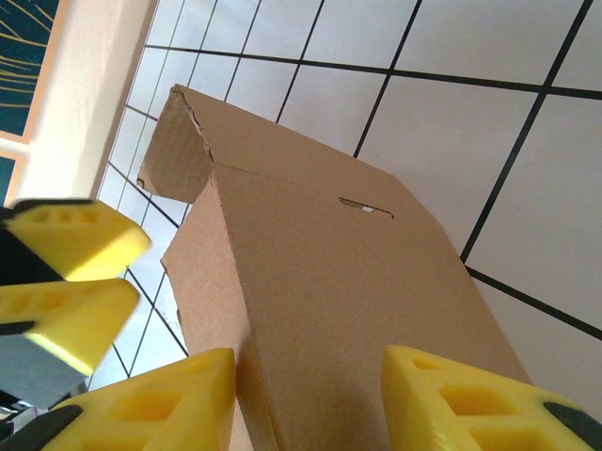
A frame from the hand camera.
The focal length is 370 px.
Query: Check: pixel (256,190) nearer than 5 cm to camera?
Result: No.
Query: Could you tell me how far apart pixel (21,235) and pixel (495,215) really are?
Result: Approximately 24 cm.
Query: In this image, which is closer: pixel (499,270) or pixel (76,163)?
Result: Pixel (499,270).
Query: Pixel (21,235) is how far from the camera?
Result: Approximately 18 cm.
